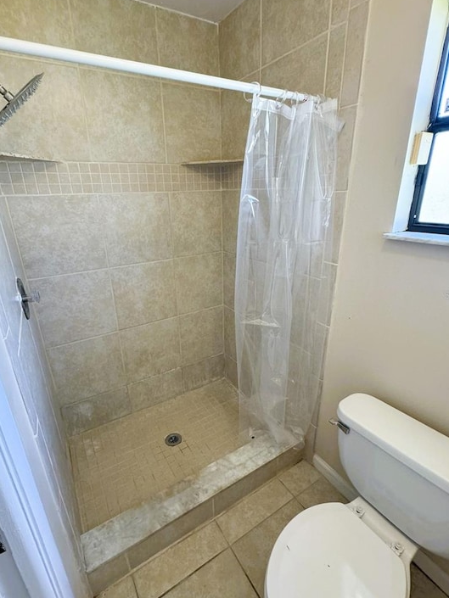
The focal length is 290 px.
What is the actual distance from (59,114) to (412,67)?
1.38 m

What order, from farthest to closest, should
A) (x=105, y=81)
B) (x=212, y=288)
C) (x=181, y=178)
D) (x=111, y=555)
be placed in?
1. (x=212, y=288)
2. (x=181, y=178)
3. (x=105, y=81)
4. (x=111, y=555)

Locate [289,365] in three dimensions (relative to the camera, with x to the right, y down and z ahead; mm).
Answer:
(310, 320, 1431)

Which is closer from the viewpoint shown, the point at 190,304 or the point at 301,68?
the point at 301,68

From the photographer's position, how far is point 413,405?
3.47 feet

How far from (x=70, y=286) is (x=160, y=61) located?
124 centimetres

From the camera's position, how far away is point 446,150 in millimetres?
913

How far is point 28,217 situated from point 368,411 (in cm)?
165

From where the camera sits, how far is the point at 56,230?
1394 mm

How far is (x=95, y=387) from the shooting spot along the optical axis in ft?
5.61

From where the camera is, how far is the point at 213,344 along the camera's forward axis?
6.89 feet

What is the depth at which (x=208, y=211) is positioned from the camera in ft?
5.89

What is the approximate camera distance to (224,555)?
121 cm

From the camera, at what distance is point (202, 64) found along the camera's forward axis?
1.57 m

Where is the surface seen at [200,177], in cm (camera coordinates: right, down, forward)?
(-14, -72, 171)

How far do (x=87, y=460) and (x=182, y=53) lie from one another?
2225mm

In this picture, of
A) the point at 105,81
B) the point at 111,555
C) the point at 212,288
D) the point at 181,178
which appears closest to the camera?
the point at 111,555

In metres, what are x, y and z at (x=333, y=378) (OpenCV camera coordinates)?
(0.49, 0.36, 1.34)

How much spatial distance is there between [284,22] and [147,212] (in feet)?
3.38

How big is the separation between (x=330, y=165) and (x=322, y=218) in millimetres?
197

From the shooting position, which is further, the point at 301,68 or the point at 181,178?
the point at 181,178

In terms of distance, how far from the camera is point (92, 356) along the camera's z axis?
5.42ft

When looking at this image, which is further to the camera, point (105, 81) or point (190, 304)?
point (190, 304)
